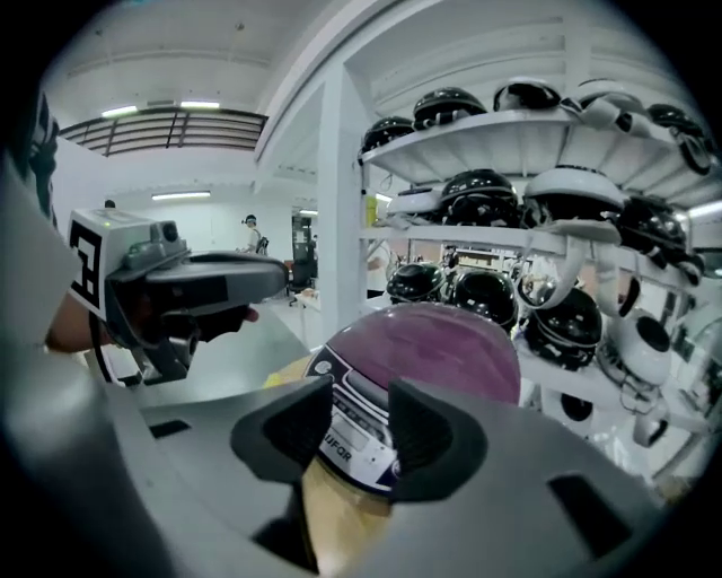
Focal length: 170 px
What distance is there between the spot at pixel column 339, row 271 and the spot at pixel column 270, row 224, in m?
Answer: 3.81
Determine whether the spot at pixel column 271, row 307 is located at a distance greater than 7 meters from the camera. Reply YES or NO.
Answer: NO
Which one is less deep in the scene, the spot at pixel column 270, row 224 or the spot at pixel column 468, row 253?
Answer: spot at pixel column 270, row 224
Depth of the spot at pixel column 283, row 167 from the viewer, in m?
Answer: 2.55
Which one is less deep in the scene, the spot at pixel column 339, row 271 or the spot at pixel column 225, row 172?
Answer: spot at pixel column 339, row 271
